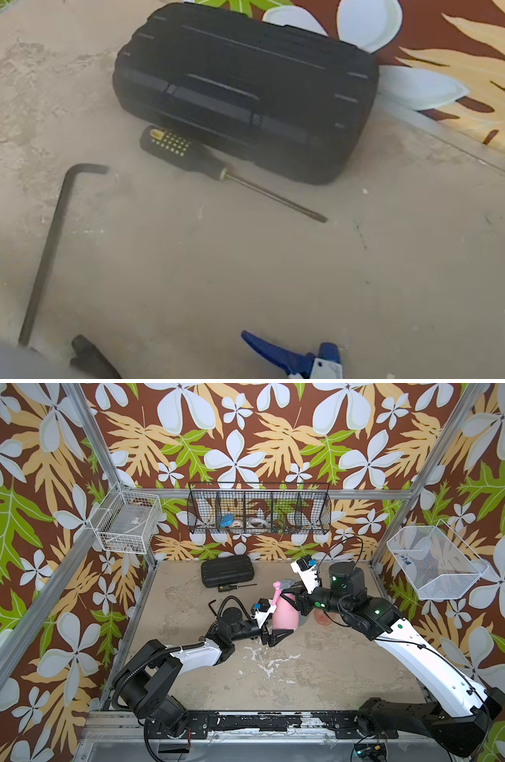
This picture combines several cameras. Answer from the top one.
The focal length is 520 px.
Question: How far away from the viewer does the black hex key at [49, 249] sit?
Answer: 0.490 m

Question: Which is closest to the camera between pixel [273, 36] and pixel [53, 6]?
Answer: pixel [273, 36]

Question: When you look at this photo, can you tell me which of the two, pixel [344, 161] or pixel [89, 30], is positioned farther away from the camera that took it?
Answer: pixel [89, 30]

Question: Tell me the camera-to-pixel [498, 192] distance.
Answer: 0.592 m

